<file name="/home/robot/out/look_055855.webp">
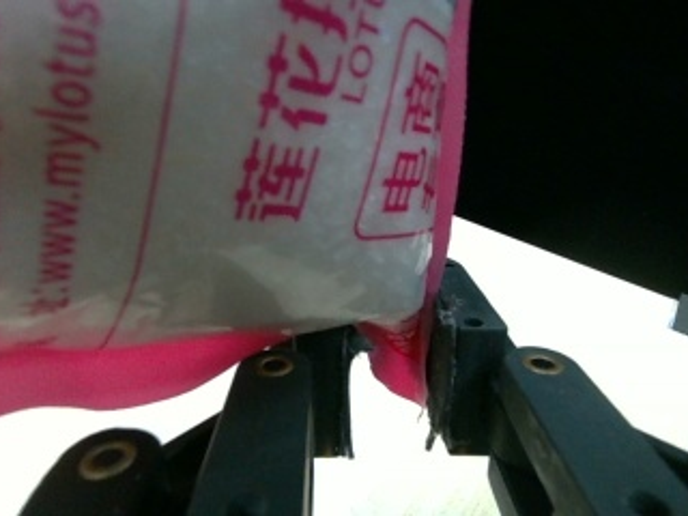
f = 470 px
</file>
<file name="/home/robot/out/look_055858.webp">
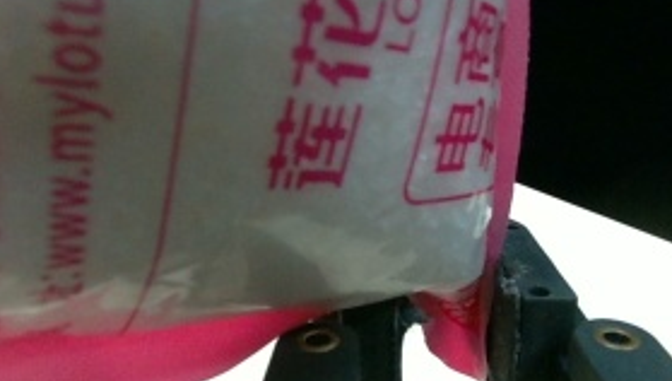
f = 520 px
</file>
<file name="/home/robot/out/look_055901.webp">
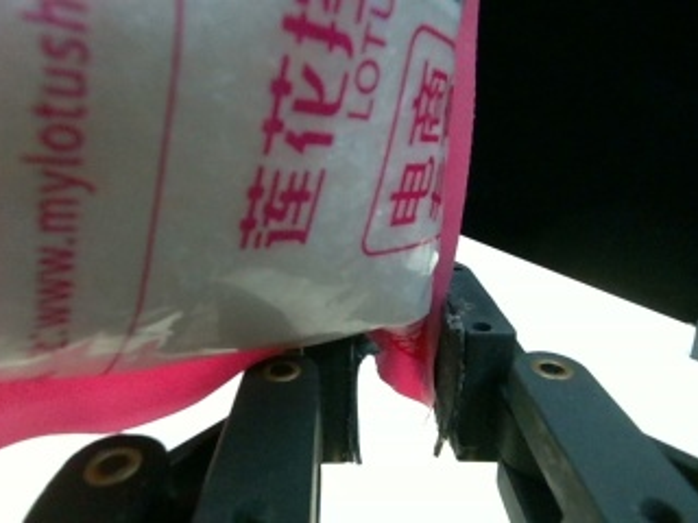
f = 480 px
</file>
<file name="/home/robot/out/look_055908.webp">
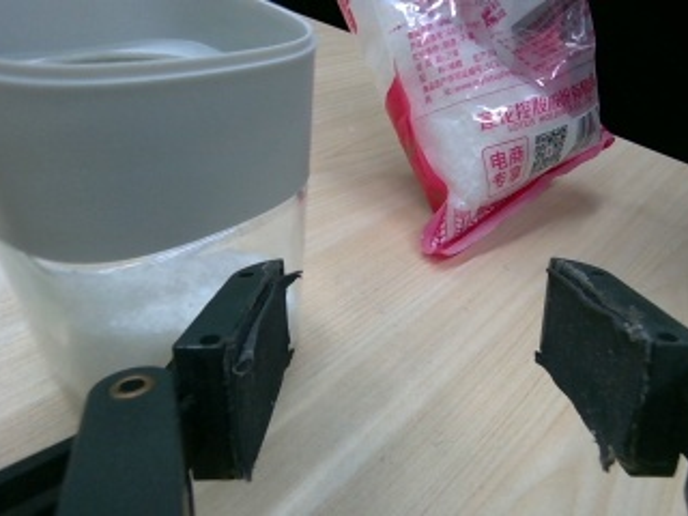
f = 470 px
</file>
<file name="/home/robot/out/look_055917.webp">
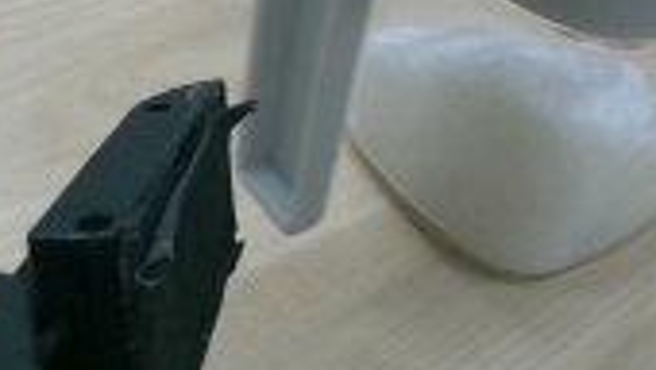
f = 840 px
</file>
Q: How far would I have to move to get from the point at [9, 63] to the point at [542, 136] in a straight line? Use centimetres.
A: My estimate is 13.9 centimeters.
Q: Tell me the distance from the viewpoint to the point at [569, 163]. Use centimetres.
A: 16.0 centimeters or so.
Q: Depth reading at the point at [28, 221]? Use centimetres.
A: About 18.5 centimeters.
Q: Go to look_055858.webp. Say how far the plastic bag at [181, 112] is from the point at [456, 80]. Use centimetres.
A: Best guess: 3.1 centimeters.
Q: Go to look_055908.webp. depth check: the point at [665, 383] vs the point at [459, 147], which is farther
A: The more distant is the point at [459, 147].
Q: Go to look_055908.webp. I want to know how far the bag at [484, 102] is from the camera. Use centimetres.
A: I'd estimate 22.3 centimeters.
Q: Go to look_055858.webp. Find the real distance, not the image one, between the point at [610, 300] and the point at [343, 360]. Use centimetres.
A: Roughly 18.9 centimeters.
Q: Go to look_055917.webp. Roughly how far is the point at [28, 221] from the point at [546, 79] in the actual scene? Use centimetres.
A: approx 11.2 centimeters
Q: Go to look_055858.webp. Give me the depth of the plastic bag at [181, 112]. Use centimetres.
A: Its depth is about 5.1 centimeters.
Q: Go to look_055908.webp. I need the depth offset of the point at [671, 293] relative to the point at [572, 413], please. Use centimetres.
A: The point at [671, 293] sits 5.8 centimeters further back.
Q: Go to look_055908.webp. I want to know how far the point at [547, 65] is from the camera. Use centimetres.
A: Maybe 22.5 centimeters.
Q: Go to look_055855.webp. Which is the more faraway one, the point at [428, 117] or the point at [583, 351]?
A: The more distant is the point at [583, 351].
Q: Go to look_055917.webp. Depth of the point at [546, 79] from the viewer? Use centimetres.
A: About 14.9 centimeters.
